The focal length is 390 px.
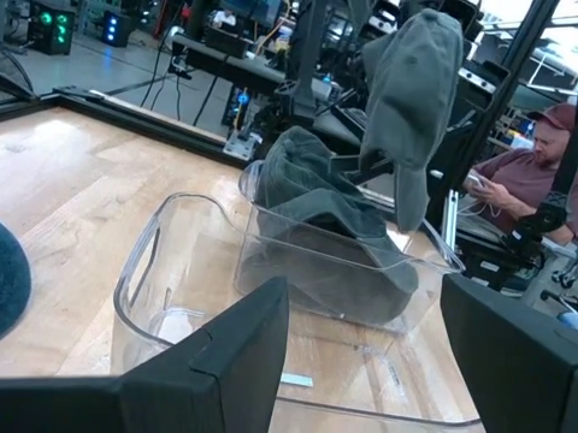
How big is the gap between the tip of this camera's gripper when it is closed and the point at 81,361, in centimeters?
24.9

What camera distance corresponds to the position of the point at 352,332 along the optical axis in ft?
1.33

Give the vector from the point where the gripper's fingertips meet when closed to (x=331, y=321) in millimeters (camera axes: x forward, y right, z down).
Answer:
(304, 26, 92)

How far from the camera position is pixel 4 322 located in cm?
27.9

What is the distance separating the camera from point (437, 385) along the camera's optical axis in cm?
37.3

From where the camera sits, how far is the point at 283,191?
380 mm

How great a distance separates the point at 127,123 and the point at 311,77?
1.124 ft

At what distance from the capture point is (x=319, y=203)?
35.5 centimetres

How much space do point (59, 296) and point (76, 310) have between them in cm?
2.2

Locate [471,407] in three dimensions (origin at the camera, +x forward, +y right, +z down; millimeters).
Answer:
(360, 177, 186)

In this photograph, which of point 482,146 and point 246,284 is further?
point 482,146

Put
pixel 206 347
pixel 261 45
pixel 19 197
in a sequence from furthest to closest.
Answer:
1. pixel 261 45
2. pixel 19 197
3. pixel 206 347

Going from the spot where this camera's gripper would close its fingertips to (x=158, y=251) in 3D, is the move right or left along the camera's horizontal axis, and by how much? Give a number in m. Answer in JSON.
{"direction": "left", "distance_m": 0.112}

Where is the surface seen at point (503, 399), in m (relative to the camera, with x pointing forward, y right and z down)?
(0.071, 0.042, 0.036)

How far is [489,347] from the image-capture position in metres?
0.08

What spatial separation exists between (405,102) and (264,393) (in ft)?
0.90

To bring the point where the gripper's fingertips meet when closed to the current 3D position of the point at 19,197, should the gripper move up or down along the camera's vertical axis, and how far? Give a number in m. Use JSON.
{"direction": "up", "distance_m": 0.039}

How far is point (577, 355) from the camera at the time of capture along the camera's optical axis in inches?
2.20

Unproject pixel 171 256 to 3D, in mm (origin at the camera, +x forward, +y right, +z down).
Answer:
(328, -95, 33)

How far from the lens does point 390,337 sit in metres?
0.42

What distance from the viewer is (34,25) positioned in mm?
3721

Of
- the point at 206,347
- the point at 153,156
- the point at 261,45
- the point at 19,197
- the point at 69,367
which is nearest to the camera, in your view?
the point at 206,347

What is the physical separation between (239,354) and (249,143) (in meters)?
0.79

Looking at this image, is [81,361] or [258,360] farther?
[81,361]

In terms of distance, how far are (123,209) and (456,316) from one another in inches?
17.75

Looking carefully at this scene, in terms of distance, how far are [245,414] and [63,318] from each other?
29.1cm

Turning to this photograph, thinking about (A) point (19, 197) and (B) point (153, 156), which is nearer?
(A) point (19, 197)
